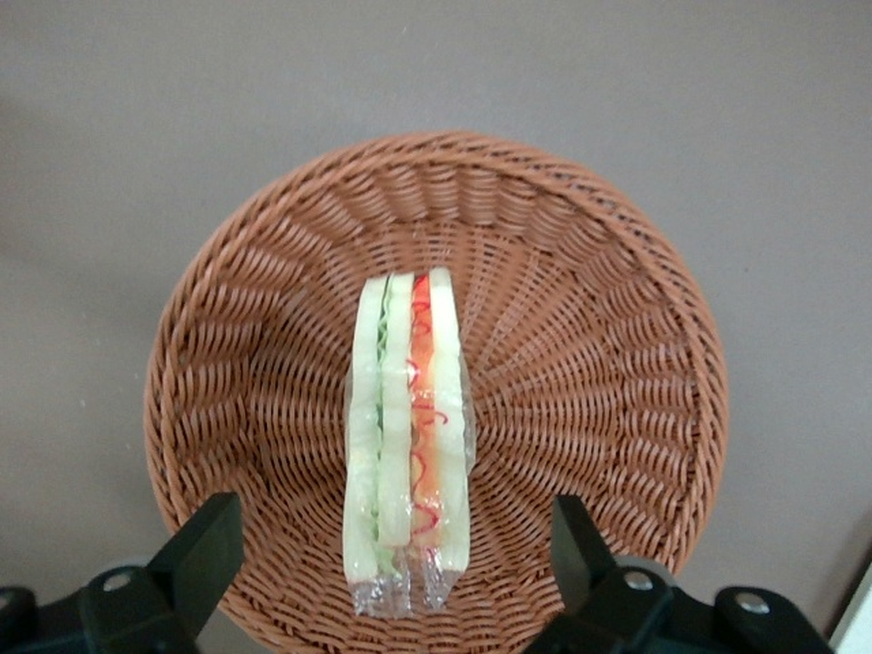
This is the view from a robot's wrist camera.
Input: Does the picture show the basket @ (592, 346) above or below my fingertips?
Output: above
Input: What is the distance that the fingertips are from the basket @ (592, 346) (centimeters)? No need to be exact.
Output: 18 cm
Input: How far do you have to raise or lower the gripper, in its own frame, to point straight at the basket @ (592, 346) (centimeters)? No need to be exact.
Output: 2 cm up
